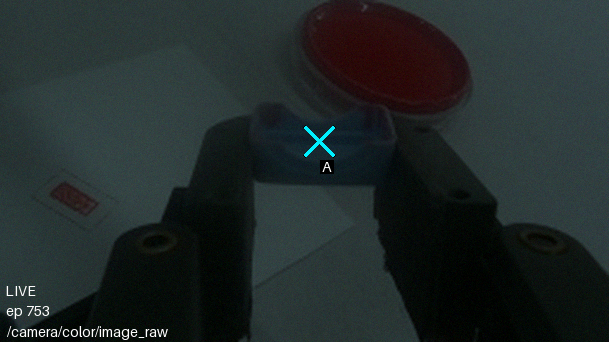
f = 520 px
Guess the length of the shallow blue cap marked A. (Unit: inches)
Around 1 inch, longest side.
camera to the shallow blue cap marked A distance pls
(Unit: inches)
It's about 3 inches away.
